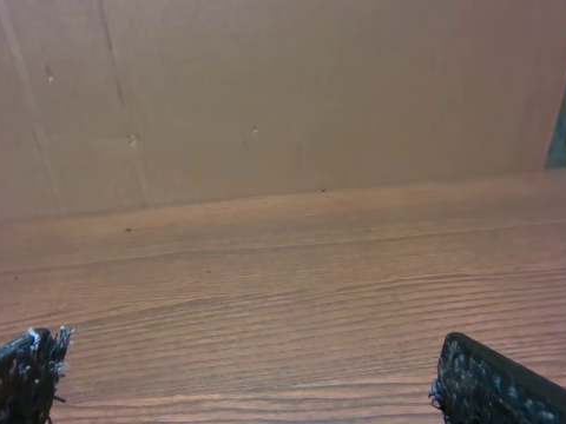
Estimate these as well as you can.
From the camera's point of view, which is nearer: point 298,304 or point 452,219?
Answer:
Point 298,304 is the nearer one.
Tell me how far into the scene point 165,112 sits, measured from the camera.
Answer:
Roughly 57.1 centimeters from the viewpoint.
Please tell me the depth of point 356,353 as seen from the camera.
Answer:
It's 32.7 centimeters away.
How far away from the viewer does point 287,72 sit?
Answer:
Close to 56.3 centimeters.
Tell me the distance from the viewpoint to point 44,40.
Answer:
Point 44,40 sits about 51.5 centimeters away.
